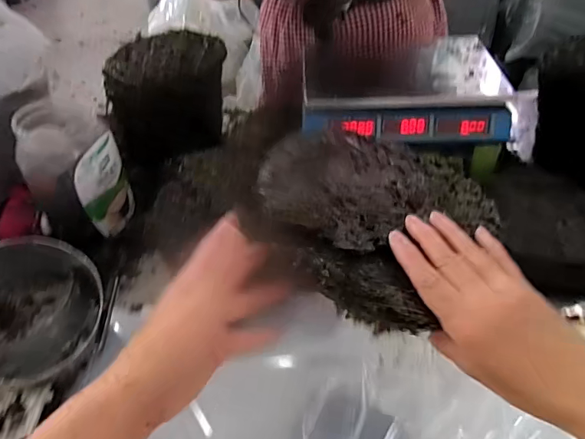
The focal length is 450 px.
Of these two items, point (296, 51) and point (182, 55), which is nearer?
point (182, 55)

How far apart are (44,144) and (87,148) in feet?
0.196

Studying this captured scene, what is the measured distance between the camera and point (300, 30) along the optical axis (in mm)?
947

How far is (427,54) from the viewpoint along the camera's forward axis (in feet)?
3.296

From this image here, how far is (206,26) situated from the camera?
7.056 feet

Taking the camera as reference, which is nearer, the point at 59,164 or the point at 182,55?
the point at 59,164

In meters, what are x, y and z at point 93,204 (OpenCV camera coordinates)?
(-0.312, -0.023, 0.717)

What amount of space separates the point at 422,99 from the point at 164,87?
1.455 ft

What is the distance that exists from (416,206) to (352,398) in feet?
1.096

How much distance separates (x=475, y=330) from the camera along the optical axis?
0.275m

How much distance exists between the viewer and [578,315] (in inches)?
25.21

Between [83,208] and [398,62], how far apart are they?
69.9cm

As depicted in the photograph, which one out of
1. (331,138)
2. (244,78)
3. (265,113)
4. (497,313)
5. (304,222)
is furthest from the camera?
(244,78)

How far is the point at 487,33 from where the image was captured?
2.294 metres

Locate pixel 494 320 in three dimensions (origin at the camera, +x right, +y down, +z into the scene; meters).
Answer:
(0.121, 0.061, 0.271)

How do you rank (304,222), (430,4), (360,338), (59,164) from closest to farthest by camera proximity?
1. (304,222)
2. (360,338)
3. (59,164)
4. (430,4)

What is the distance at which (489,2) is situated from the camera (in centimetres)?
221.8

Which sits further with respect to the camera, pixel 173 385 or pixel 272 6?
pixel 272 6

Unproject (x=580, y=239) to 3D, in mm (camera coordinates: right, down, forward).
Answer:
(421, 29, 658)

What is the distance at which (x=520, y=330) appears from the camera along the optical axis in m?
0.266

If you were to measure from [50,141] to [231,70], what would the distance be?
1.653 meters

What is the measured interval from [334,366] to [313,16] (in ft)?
1.649

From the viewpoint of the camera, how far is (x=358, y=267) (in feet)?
1.008
